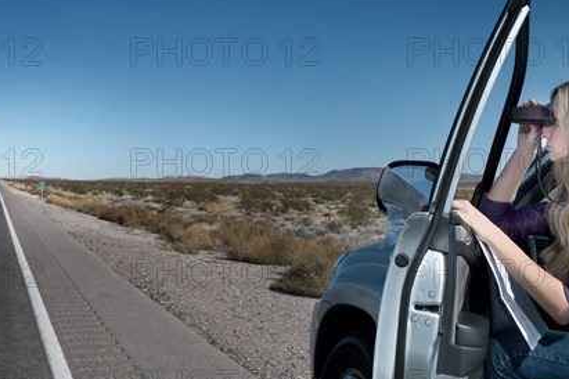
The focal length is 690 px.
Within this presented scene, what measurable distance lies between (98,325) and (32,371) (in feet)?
6.54

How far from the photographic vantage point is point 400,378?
2.53 m

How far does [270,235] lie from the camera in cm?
1692

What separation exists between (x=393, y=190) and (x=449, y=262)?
0.81m

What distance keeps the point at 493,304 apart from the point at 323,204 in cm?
4785

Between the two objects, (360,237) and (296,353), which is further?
(360,237)

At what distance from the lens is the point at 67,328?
7.62 metres

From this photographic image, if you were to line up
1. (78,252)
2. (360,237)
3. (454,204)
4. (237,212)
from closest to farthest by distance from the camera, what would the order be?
(454,204) < (78,252) < (360,237) < (237,212)

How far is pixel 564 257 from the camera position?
2479mm

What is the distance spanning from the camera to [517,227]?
311cm

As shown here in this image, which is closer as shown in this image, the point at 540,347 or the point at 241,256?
the point at 540,347

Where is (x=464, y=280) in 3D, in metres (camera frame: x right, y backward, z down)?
(0.71, -2.74, 0.36)

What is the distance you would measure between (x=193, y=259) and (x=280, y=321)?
293 inches

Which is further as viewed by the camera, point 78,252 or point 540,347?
point 78,252

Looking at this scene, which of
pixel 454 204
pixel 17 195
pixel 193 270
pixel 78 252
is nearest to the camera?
pixel 454 204

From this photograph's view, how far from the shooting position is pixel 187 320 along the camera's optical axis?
8516mm

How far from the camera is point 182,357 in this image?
6.49 m

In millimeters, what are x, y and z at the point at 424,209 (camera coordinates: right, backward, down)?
(556, -2765, 81)

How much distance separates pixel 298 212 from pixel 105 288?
97.6ft

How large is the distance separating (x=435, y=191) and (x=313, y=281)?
28.2 ft

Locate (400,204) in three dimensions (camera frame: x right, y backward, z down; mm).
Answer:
(544, -3250, 69)

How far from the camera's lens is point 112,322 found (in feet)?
26.4

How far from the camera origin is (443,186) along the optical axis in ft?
8.33
